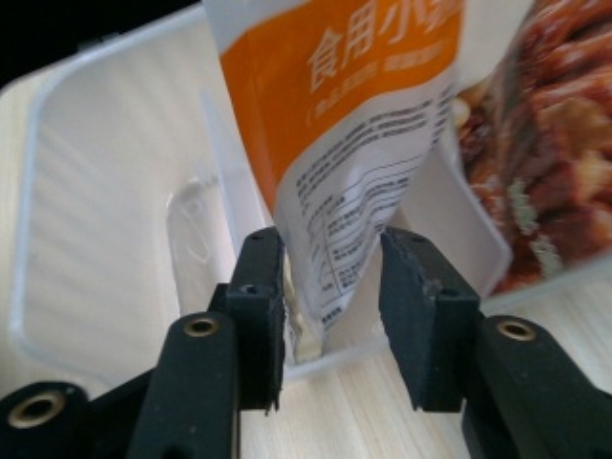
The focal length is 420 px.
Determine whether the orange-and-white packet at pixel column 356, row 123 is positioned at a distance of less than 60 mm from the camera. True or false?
False
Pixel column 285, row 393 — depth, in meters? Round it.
0.18 m
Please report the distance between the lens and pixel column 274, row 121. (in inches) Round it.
3 in
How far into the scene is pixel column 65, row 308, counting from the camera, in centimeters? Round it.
14 cm
